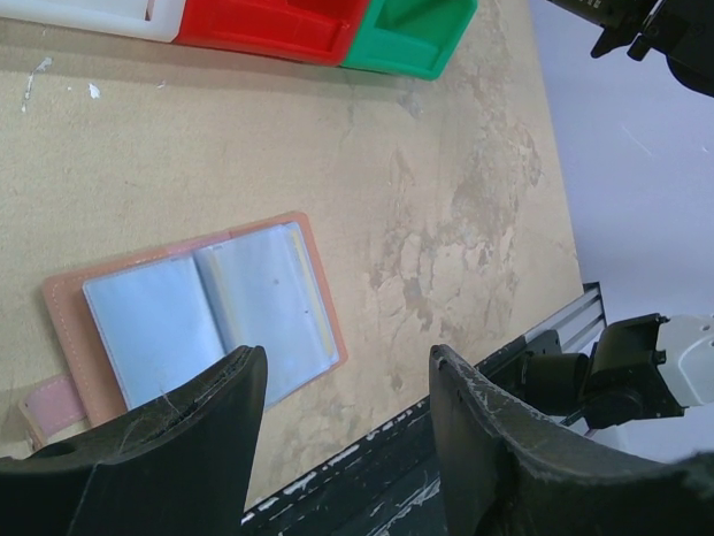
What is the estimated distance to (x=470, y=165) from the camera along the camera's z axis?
501 millimetres

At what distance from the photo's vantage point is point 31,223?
21.6cm

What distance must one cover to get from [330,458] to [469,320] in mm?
202

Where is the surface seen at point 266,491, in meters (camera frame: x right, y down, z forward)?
(-0.052, 0.128, 0.282)

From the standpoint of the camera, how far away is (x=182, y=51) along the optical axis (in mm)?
279

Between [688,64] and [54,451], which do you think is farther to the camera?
[688,64]

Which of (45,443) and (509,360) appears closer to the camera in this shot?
(45,443)

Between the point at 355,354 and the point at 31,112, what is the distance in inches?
9.10

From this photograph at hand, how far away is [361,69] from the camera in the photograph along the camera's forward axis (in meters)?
0.356

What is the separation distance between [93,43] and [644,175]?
650mm

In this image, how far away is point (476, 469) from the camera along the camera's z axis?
0.084 m

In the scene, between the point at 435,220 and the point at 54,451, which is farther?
the point at 435,220

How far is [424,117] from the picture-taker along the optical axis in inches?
17.71

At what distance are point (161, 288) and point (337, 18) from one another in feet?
0.647

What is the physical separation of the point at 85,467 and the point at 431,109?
45.0 centimetres

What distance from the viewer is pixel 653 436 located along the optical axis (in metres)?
0.692

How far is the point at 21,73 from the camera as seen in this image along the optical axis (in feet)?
0.724

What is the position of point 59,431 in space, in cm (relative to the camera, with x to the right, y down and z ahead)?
(-12.6, 6.9, 21.0)

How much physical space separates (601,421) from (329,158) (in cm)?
32.9

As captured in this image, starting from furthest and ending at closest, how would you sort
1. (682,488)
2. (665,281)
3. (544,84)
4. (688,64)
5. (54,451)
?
(544,84) → (665,281) → (688,64) → (54,451) → (682,488)

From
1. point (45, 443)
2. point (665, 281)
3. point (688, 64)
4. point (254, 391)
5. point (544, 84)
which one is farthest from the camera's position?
point (544, 84)

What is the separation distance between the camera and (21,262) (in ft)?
0.692

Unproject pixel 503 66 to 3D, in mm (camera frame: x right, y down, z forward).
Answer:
(178, -245, 594)
